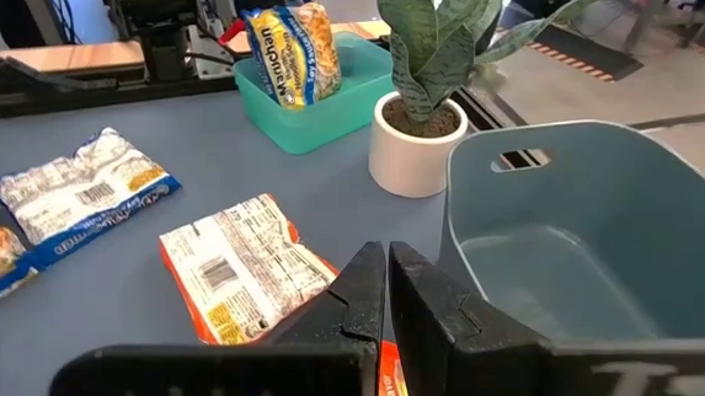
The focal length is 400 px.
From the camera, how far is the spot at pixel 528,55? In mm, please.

2567

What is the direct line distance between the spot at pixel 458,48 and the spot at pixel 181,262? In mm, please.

269

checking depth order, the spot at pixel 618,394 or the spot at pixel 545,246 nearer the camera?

spot at pixel 618,394

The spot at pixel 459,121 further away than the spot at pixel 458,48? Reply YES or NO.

YES.

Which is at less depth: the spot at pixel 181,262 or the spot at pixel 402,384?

spot at pixel 402,384

